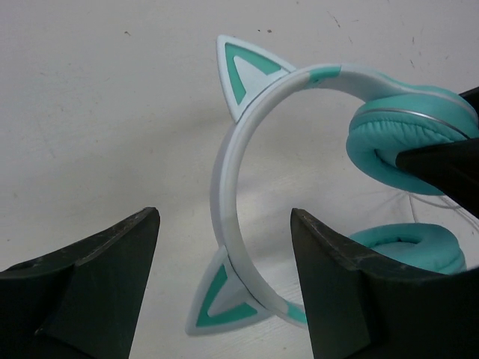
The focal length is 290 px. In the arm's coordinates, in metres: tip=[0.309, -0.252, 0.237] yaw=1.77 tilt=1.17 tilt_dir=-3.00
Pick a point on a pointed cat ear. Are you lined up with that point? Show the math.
Pointed cat ear: at (250, 69)
Spot straight below the gripper: (218, 223)
Offset right in the picture ≈ 0.015 m
Offset up in the picture ≈ 0.090 m
Picture right, in the arm's axes = (cos(yaw), sin(yaw)) = (cos(1.77), sin(1.77)) = (-0.198, 0.980)
Picture up, in the arm's axes = (-sin(yaw), cos(yaw)) = (-0.980, -0.198)
Move = offset right · picture right + offset up · picture up = 0.015 · (-0.198, 0.980) + 0.090 · (-0.980, -0.198) = (-0.091, -0.003) m
Target = tip + move = (0.309, -0.252) + (-0.091, -0.003) = (0.218, -0.255) m
Length of the move = √((-0.091)² + (-0.003)²) = 0.091 m
Lined up (within 0.02 m)? 0.091 ≥ 0.02, so no
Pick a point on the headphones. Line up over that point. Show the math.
Headphones: at (401, 117)
Spot straight below the gripper: (218, 223)
Offset right in the picture ≈ 0.111 m
Offset up in the picture ≈ 0.066 m
Picture right, in the arm's axes = (cos(yaw), sin(yaw)) = (cos(1.77), sin(1.77)) = (-0.198, 0.980)
Picture up, in the arm's axes = (-sin(yaw), cos(yaw)) = (-0.980, -0.198)
Move = offset right · picture right + offset up · picture up = 0.111 · (-0.198, 0.980) + 0.066 · (-0.980, -0.198) = (-0.087, 0.096) m
Target = tip + move = (0.309, -0.252) + (-0.087, 0.096) = (0.222, -0.156) m
Length of the move = √((-0.087)² + 0.096²) = 0.130 m
Lined up already (within 0.02 m)? 0.130 ≥ 0.02, so no
